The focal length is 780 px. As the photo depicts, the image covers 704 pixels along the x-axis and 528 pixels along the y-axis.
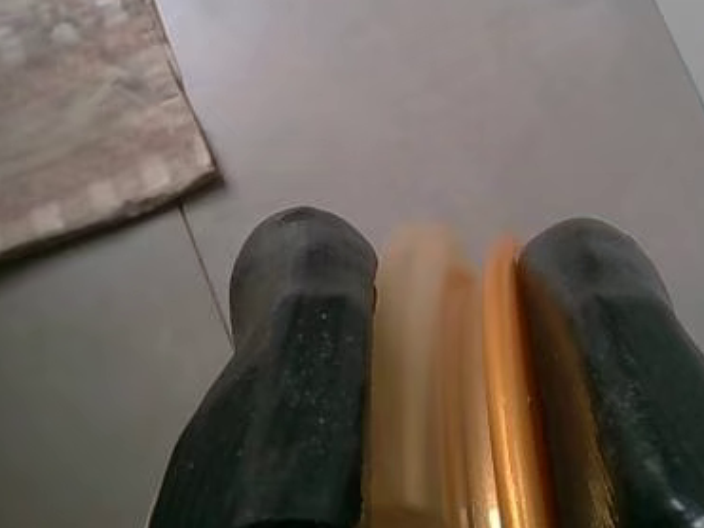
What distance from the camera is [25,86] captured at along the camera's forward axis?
73.6 centimetres

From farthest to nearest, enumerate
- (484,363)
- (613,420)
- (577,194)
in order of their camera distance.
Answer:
1. (577,194)
2. (484,363)
3. (613,420)

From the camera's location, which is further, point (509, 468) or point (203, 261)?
point (203, 261)

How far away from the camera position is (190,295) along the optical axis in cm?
71.9

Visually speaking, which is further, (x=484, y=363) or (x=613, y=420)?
(x=484, y=363)

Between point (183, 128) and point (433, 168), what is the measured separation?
239 millimetres

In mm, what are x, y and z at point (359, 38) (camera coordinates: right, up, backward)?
(6, 219, -738)

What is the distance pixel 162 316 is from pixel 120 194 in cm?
11.9

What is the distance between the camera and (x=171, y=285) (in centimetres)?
72.0

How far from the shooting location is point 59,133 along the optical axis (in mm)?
730

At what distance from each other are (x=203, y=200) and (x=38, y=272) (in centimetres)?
16.4

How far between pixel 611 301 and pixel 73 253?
710 millimetres

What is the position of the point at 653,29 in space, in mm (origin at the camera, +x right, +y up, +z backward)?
(297, 231, -730)

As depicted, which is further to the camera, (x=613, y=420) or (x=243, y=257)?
(x=243, y=257)

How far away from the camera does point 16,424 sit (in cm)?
72.2

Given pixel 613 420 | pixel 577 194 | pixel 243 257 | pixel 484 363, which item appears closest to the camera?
pixel 613 420

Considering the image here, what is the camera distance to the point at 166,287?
2.360 ft

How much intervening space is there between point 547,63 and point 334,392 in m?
0.722

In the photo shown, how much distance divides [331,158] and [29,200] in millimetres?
280

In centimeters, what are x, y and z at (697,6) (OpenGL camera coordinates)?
(31.0, 23.1, -66.3)

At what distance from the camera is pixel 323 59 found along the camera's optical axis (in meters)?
0.737

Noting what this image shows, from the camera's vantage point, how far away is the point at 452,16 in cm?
73.8

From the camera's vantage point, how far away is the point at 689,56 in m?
0.706
